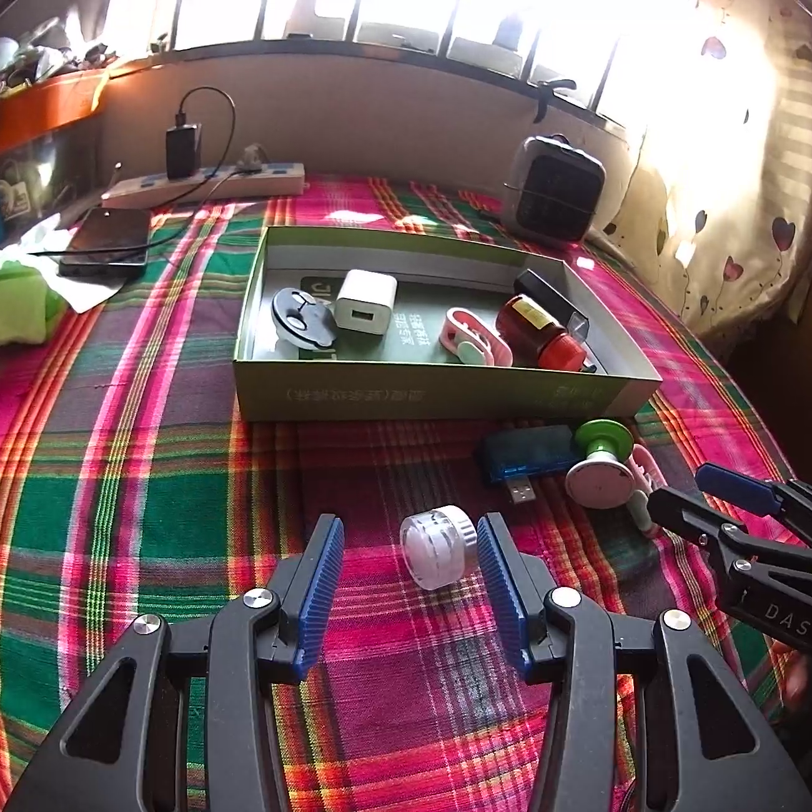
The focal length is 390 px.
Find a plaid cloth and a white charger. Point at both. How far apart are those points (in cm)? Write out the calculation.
Plaid cloth: pixel (90, 480), depth: about 12.5 cm
White charger: pixel (365, 303), depth: about 20.5 cm
Offset across the image: about 14.7 cm
Depth offset = 20.5 - 12.5 = 8.0 cm
Distance = sqrt(offset across the image^2 + depth offset^2) = sqrt(14.7^2 + 8.0^2) = 16.7 cm
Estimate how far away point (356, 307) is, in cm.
20.7
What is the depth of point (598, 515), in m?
0.170
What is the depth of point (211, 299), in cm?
21.4
